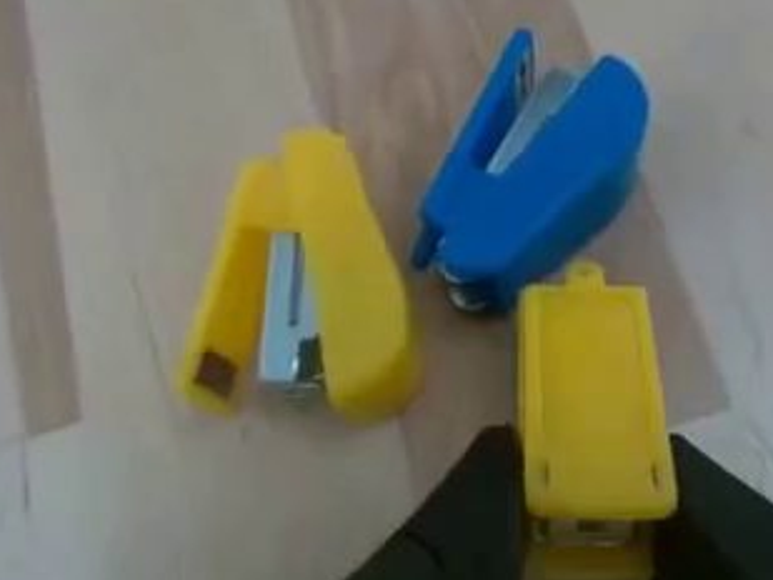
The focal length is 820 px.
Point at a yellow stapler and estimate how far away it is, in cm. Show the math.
Location: (301, 301)
Edges: (298, 388), (312, 128)
Apparent size = sqrt((312 - 298)^2 + (388 - 128)^2) = 260 px
Actual size ≈ 3.5 cm
Distance from the camera = focal length * actual size / apparent size = 820 * 3.5 / 260 = 11.0 cm
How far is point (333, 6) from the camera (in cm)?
13.9
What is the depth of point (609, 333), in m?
0.099
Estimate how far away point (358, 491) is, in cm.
11.3
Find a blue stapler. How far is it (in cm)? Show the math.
Location: (531, 188)
Edges: (465, 308), (601, 57)
Apparent size = sqrt((601 - 465)^2 + (308 - 57)^2) = 285 px
Actual size ≈ 3.9 cm
Distance from the camera = focal length * actual size / apparent size = 820 * 3.9 / 285 = 11.2 cm
